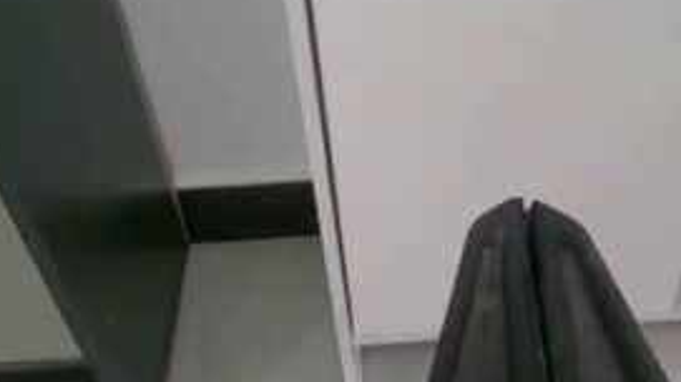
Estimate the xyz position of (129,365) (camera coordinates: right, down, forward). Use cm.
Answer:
(-16.1, 13.7, 65.6)

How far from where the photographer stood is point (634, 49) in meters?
0.440

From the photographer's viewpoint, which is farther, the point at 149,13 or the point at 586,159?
the point at 149,13

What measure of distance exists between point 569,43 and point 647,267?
0.200 meters

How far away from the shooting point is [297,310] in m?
0.786

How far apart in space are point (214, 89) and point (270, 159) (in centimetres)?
9.1

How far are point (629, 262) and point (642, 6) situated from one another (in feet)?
0.650

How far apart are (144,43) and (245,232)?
219 millimetres

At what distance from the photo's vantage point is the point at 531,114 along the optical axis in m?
0.469

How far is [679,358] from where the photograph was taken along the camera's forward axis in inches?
26.51

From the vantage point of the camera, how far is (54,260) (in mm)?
546

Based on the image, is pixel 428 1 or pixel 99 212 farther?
pixel 99 212

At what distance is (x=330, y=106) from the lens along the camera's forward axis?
0.466 m

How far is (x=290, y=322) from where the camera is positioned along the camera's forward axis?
30.63 inches

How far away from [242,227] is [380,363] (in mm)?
241

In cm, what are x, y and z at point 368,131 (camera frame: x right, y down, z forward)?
(1.8, -3.3, 47.7)

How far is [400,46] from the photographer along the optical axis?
441 millimetres

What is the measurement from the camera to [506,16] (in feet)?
1.404

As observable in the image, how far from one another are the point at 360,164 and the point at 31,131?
0.202 meters

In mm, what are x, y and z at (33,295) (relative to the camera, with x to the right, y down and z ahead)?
(-196, 69, 560)
